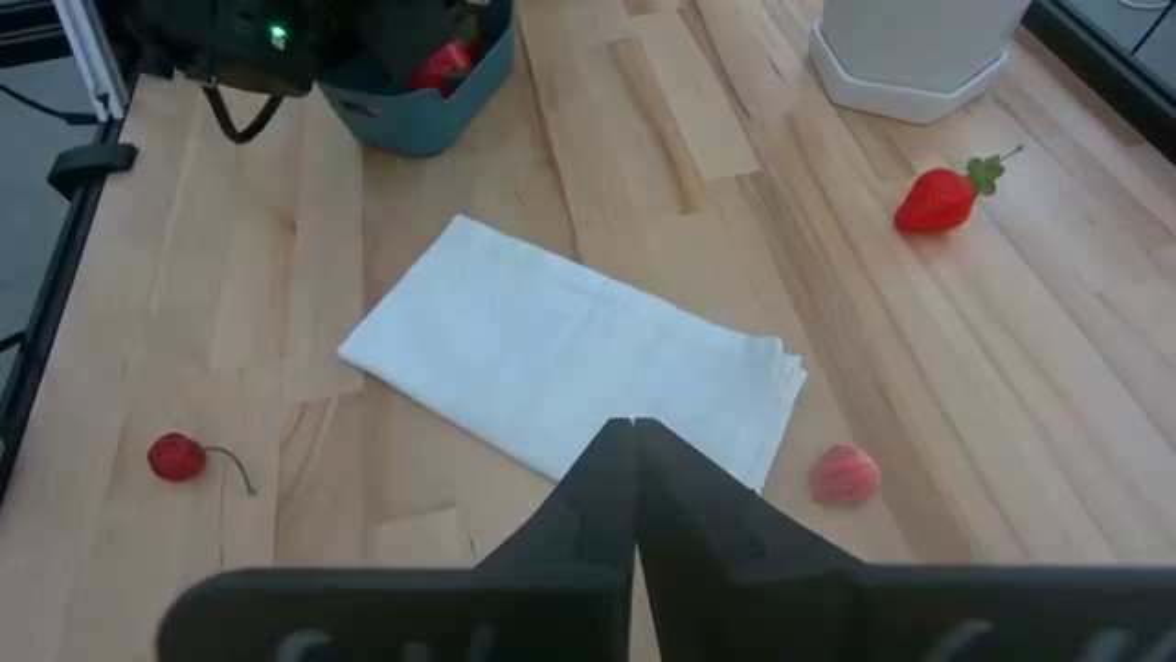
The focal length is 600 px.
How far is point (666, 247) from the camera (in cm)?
37.4
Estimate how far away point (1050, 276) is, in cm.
34.4
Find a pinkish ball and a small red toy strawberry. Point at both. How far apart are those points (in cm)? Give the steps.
Pinkish ball: pixel (848, 475), depth ≈ 27.2 cm
Small red toy strawberry: pixel (945, 192), depth ≈ 34.5 cm
Offset across the image ≈ 17.2 cm
Depth offset = 34.5 - 27.2 = 7.3 cm
Distance = √(offset across the image² + depth offset²) = √(17.2² + 7.3²) = 18.7 cm
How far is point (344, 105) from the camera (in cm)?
40.8
